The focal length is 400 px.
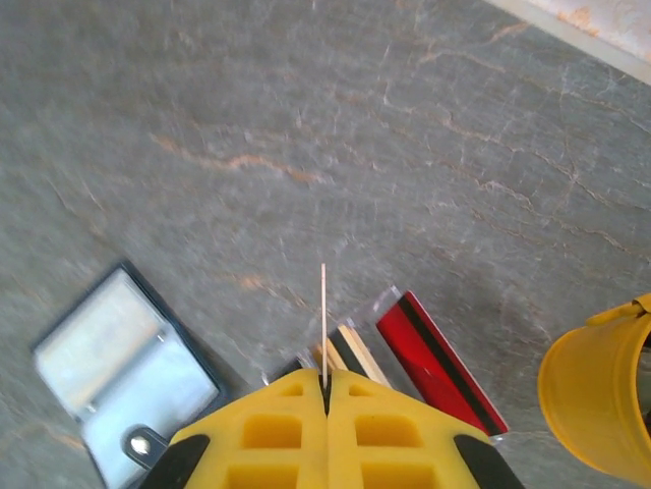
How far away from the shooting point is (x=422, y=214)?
0.317 m

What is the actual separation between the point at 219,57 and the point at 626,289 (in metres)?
0.410

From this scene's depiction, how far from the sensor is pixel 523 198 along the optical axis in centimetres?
30.9

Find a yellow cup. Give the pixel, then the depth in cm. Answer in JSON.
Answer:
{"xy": [600, 397], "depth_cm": 18.7}

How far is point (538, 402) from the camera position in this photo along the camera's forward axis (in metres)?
0.263

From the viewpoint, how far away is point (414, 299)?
8.76 inches

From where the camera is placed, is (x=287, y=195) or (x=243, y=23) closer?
(x=287, y=195)

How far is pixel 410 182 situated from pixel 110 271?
0.877 feet

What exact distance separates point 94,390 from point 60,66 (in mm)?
354

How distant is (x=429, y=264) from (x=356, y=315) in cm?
7.6

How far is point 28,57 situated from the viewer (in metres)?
0.446

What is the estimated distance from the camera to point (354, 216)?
0.325 m

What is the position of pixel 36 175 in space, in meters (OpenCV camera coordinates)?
(-0.290, -0.065, 0.389)

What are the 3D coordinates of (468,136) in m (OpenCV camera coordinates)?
(0.117, -0.088, 0.333)

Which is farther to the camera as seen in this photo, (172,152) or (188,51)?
(188,51)

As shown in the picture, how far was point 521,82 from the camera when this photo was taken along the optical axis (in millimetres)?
342

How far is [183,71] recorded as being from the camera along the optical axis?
40.4 cm

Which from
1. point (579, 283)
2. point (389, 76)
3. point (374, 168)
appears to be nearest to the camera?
point (579, 283)

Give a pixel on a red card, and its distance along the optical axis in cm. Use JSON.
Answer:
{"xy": [437, 362], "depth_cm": 22.1}
